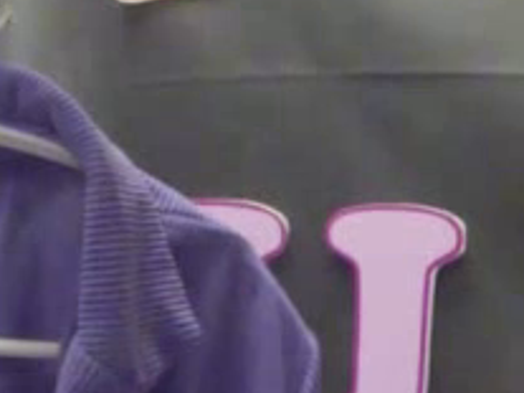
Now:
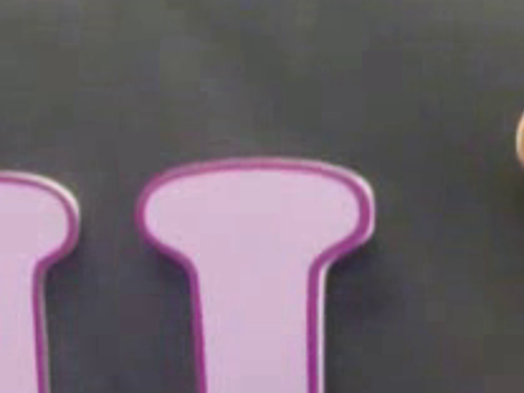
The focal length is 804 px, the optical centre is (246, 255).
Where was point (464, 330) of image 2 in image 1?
[513, 313]
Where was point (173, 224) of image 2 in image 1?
[346, 240]
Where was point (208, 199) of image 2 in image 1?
[367, 226]
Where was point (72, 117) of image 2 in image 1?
[286, 168]
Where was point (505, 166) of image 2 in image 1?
out of view
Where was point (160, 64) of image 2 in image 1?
[344, 141]
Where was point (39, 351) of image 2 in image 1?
hidden
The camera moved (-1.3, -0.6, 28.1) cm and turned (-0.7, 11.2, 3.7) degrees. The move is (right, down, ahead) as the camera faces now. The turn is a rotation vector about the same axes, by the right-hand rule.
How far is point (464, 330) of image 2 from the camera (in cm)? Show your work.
Match in image 1: (513, 313)
Lens distortion: too large to triangulate
Estimated depth ≈ 38.1 cm
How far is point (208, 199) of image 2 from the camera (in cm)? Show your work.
Match in image 1: (367, 226)
Lens distortion: too large to triangulate
Estimated depth ≈ 41.8 cm
